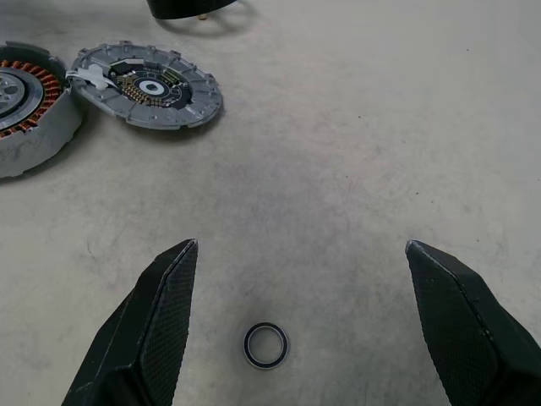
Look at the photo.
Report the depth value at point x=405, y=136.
Around 21.3 centimetres.

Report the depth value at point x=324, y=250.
Around 15.9 centimetres.

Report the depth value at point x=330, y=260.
Around 15.7 centimetres.

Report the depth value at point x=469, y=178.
Around 19.6 centimetres.

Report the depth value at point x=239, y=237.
Around 15.9 centimetres.

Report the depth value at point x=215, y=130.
Around 19.9 centimetres.

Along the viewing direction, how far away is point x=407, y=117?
I'd say 22.5 centimetres.

